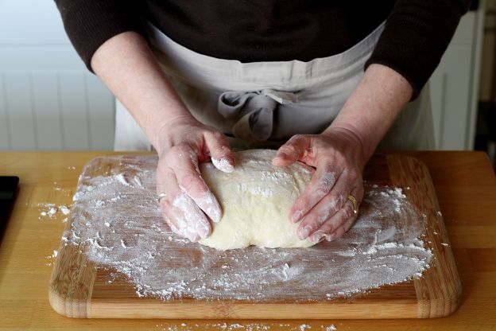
**which of the cutting board edge at (325, 313) and the apron tie does the camera see from farther away
1) the apron tie 2) the cutting board edge**
1

**Not the length, the width: how wide is the bread dough?
1) 0.37m 2) 0.18m**
2

**What's the spatial distance between the cutting board edge at (325, 313) and the gray apron at (270, 97)?
1) 2.70m 2) 1.47m 3) 0.43m 4) 0.80m**
3

**length the cutting board edge at (325, 313) please
1) 0.96m 2) 0.52m 3) 0.28m**
2

